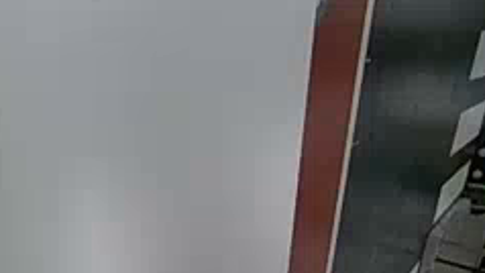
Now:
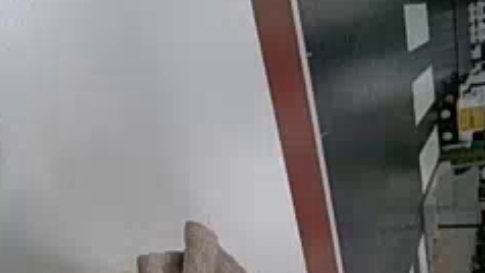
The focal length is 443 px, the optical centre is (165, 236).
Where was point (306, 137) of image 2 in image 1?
[337, 140]
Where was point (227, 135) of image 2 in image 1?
[251, 175]
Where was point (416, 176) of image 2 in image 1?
[432, 204]
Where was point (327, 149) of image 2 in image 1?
[353, 157]
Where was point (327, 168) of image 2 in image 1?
[347, 175]
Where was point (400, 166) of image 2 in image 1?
[419, 190]
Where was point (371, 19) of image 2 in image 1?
[443, 37]
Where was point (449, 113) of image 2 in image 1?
out of view
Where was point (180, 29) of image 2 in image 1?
[239, 85]
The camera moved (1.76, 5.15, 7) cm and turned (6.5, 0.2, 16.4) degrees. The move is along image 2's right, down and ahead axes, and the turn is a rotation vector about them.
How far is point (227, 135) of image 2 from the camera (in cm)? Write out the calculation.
In image 1: (251, 175)
Lens distortion: small
Corrected for the turn = (251, 175) rotated by (-6.5, -0.2, -16.4) degrees = (235, 204)
Parallax in y = 204 − 135 = 69 px
Pixels from centre = 204 − 236 = -32 px
Depth = (focal length × move down − pixels from centre × move ahead) / parallax = (443 × 5.15 − (-32) × 7) / 69 = (2281.45 − (-224)) / 69 = 2505.45 / 69 = 36.3 cm
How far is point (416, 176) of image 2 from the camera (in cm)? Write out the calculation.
In image 1: (432, 204)
Lens distortion: small
Corrected for the turn = (432, 204) rotated by (-6.5, -0.2, -16.4) degrees = (414, 181)
Parallax in y = 181 − 176 = 5 px, too small to triangulate
Estimated depth ≈ 537.9 cm
